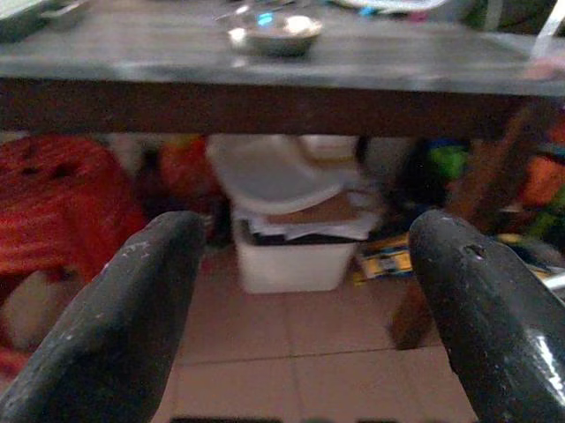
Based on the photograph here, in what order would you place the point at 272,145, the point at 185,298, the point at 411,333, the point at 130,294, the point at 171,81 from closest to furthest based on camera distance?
1. the point at 130,294
2. the point at 185,298
3. the point at 171,81
4. the point at 411,333
5. the point at 272,145

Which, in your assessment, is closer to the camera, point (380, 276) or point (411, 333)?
point (411, 333)

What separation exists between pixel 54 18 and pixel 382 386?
917 mm

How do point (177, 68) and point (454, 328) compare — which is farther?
point (177, 68)

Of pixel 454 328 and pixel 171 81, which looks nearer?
pixel 454 328

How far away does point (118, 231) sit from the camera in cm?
63.4

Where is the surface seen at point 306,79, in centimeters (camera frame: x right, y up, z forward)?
(2.2, 14.1, 38.5)

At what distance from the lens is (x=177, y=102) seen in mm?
381

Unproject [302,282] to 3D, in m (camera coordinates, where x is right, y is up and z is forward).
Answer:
(0.045, -0.197, 0.985)

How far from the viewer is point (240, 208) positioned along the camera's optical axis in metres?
0.882

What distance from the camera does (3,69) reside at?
0.344 meters

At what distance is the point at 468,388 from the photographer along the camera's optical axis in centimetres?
7.1

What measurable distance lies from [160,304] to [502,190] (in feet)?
2.048

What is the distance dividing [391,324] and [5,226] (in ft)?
2.787

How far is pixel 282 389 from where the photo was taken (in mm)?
820

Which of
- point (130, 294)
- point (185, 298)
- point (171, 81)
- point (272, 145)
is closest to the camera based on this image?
point (130, 294)

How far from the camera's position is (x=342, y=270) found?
972 mm

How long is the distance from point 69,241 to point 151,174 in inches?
17.55

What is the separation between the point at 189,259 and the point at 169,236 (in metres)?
0.010

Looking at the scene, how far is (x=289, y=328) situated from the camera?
0.931 m

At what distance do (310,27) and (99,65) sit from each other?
251mm

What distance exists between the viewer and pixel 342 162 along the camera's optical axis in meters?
1.026

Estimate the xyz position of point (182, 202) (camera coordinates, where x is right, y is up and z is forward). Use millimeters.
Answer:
(-290, 24, 1004)
